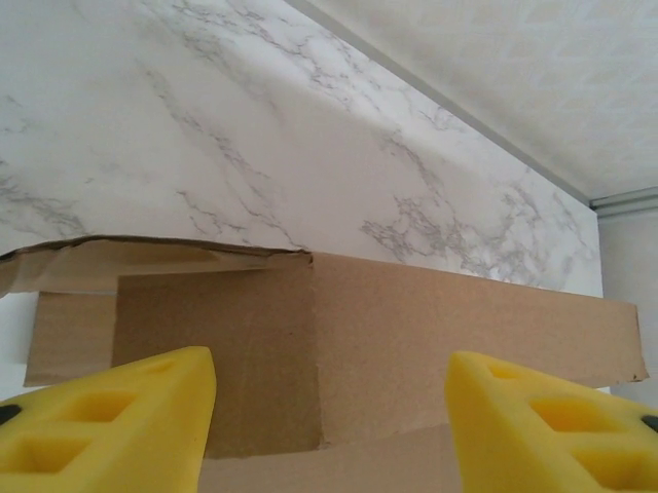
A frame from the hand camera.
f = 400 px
> Who's closer to the camera, pixel (498,150) or pixel (458,431)?
pixel (458,431)
> Is the distance from the camera to pixel (551,392) smaller than the distance from the camera to pixel (449,233)?
yes
> What distance separates pixel (470,476) from the camera? Answer in centimetres.
about 8.1cm
> For this photo, is pixel (291,205) or pixel (333,270) closer to the camera?
pixel (333,270)
> Please determine how far apart pixel (333,270) and pixel (498,150) are. Answer in centimetres.
about 47.6cm
